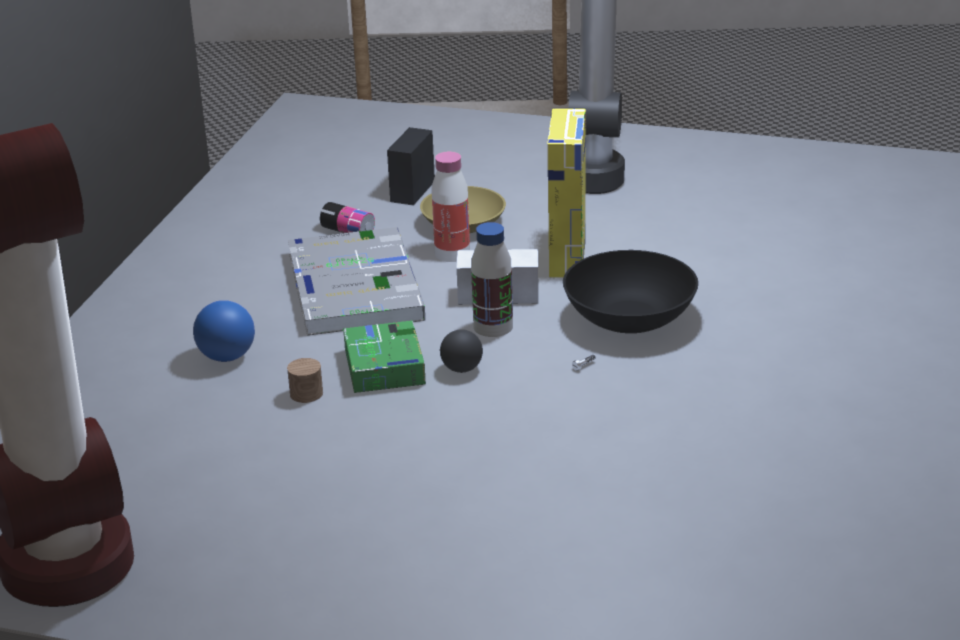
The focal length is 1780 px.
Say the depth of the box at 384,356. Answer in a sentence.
The photo places the box at 384,356 at a depth of 6.2 feet.
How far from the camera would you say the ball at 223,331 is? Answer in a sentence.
The ball at 223,331 lies at roughly 6.2 feet from the camera.
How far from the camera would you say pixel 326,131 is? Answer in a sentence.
The z-distance from the camera to pixel 326,131 is 8.0 feet.
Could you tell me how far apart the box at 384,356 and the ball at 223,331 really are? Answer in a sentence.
Measured point to point, the box at 384,356 and the ball at 223,331 are 0.6 feet apart.
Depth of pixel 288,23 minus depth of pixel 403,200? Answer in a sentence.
Relative to the camera, pixel 288,23 is deeper than pixel 403,200 by 9.1 feet.
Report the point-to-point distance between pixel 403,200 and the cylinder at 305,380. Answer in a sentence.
distance from pixel 403,200 to the cylinder at 305,380 is roughly 1.5 feet
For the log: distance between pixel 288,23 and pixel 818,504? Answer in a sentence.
A straight line from pixel 288,23 to pixel 818,504 would be 11.8 feet long.
